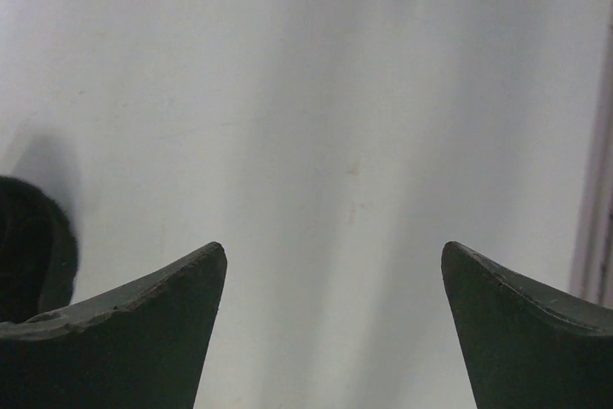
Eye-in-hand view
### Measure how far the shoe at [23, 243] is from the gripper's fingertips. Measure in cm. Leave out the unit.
35.9

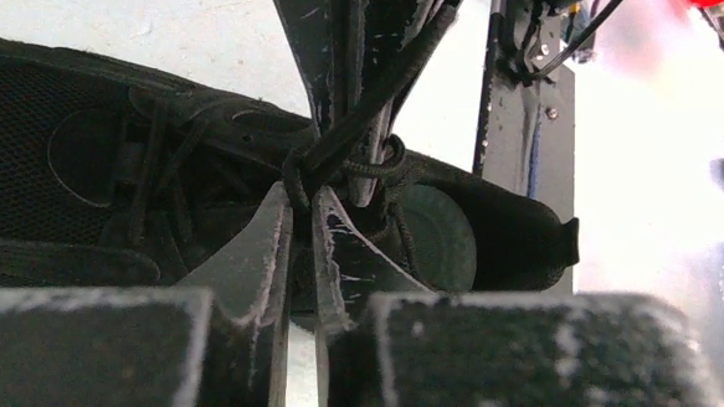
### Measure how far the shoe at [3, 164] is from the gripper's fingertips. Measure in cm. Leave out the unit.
8.5

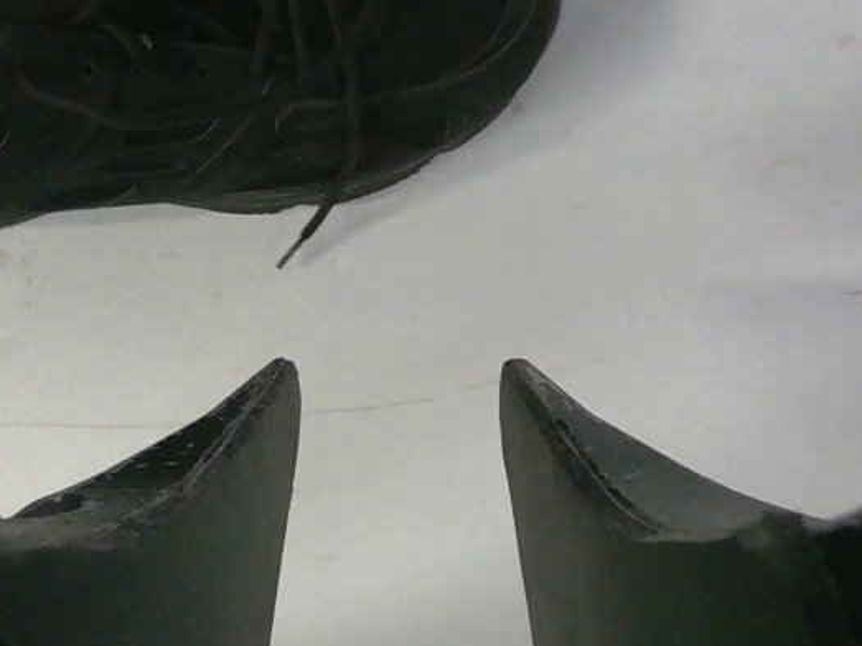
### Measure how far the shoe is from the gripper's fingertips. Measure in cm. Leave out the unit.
11.1

